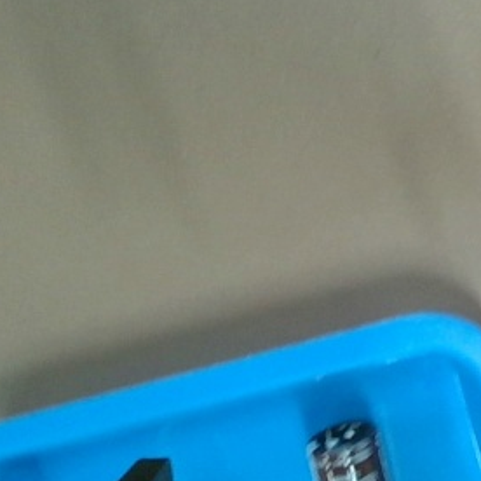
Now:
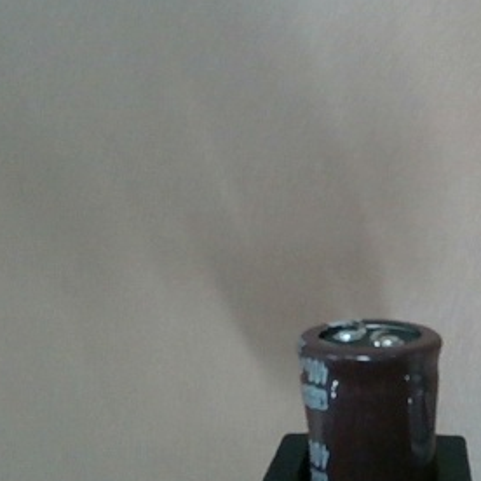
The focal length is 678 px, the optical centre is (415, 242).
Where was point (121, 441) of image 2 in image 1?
out of view
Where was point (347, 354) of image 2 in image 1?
moved
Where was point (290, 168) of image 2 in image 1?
out of view
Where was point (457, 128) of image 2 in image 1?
out of view
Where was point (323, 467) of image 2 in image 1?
moved
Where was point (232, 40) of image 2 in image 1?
out of view
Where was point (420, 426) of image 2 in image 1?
moved
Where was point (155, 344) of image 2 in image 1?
out of view
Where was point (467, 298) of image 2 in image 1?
out of view
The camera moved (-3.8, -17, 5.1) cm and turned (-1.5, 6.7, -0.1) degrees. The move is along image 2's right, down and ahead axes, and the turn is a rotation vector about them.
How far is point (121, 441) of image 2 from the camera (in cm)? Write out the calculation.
Match in image 1: out of view, so can't triangulate
Depth ≈ 20.5 cm
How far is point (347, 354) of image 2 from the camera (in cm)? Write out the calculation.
Match in image 1: it moved, so can't triangulate
Depth ≈ 12.5 cm
